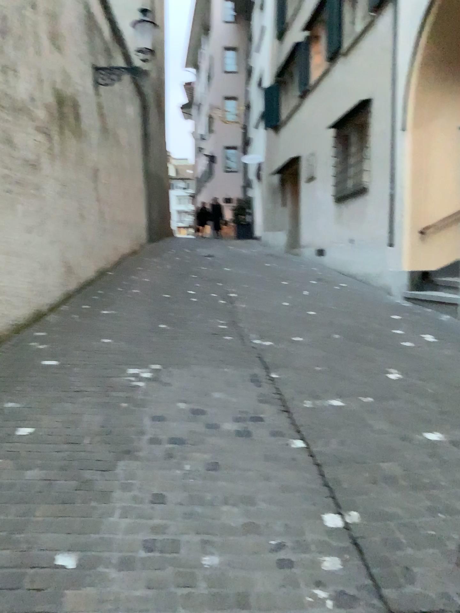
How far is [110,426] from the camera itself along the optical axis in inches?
128

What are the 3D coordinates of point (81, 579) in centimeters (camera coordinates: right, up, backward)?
(-55, -105, -191)

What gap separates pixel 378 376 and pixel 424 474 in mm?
1584

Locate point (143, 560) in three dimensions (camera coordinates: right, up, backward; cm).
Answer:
(-34, -104, -204)

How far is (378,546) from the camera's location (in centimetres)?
221

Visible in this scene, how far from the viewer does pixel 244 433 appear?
10.7ft

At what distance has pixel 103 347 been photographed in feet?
15.9

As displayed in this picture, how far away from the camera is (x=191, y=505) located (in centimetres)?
244

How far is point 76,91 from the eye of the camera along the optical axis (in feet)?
7.06

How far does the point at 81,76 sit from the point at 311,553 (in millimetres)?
2236

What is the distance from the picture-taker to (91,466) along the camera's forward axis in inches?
108

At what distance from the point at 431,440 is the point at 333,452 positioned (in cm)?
64

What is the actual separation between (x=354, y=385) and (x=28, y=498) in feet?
8.58

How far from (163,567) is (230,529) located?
0.38 meters

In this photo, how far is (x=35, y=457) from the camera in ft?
9.20

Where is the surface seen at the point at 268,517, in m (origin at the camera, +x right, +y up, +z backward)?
(0.18, -1.02, -2.38)

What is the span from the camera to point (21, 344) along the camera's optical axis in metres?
4.85

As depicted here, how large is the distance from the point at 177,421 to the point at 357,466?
1.19 meters
